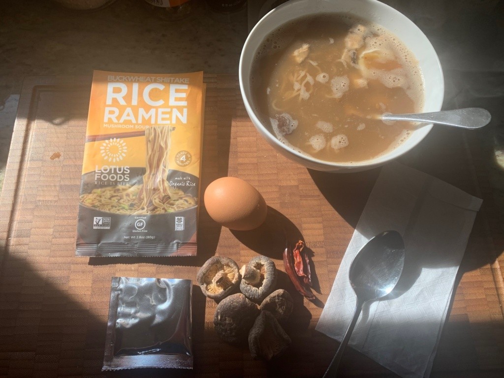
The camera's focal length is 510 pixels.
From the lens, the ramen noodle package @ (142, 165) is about 19.5 in away.
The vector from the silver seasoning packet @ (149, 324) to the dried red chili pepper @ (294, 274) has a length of 5.5 in.
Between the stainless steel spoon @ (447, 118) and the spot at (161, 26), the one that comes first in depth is the stainless steel spoon @ (447, 118).
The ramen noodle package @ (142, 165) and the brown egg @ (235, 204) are 4.1 in apart.
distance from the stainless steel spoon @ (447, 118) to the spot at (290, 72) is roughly 5.6 in
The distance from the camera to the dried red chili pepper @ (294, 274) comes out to 18.8 in.
